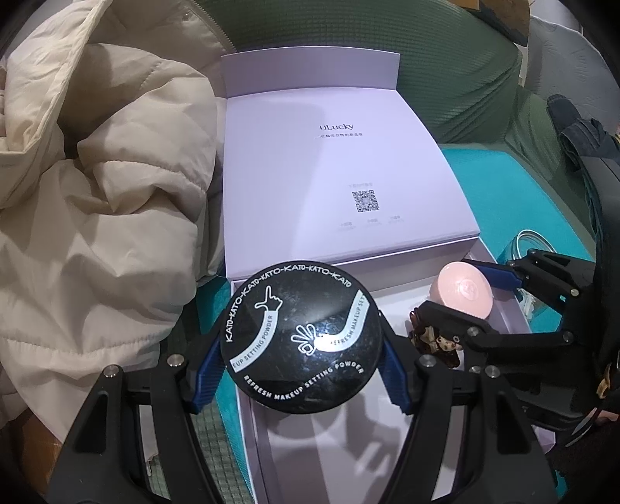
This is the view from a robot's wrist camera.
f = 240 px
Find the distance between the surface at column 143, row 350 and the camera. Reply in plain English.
5 inches, roughly.
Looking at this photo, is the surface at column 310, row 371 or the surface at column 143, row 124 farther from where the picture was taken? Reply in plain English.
The surface at column 143, row 124 is further away.
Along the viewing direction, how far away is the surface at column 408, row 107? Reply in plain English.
9 inches from the camera.
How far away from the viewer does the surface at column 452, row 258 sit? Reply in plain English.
About 8 inches.
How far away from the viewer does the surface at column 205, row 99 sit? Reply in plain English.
Maybe 6 inches.
